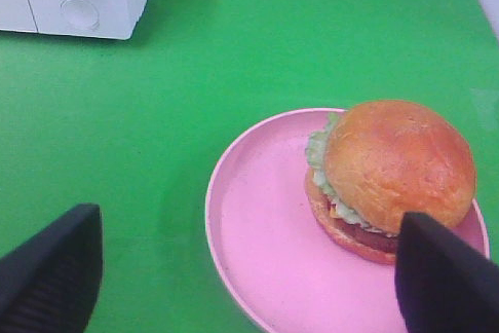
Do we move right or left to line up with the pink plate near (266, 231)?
right
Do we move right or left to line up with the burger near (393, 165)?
right
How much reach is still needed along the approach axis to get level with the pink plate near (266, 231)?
approximately 228 millimeters
